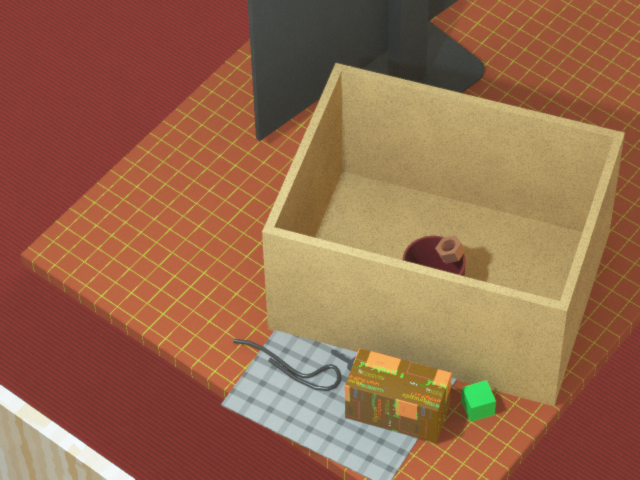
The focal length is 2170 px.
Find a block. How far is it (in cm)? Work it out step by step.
Position in the image: (478, 401)
Edge pixels: (473, 384), (483, 417)
Size in pixels = √((483 − 473)² + (417 − 384)²) = 34 px
True size ≈ 4.6 cm
Distance = focal length × true size / size in pixels = 2170 × 4.6 / 34 = 293.6 cm
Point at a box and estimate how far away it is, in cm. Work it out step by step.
Position in the image: (397, 395)
Edge pixels: (346, 381), (447, 408)
Size in pixels = √((447 − 346)² + (408 − 381)²) = 105 px
True size ≈ 13.7 cm
Distance = focal length × true size / size in pixels = 2170 × 13.7 / 105 = 283.1 cm
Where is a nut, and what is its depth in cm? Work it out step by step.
Position in the image: (448, 245)
Edge pixels: (439, 255), (461, 243)
Size in pixels = √((461 − 439)² + (255 − 243)²) = 25 px
True size ≈ 3.3 cm
Distance = focal length × true size / size in pixels = 2170 × 3.3 / 25 = 286.4 cm
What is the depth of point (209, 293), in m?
2.983
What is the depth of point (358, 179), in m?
3.095
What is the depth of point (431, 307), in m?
2.779
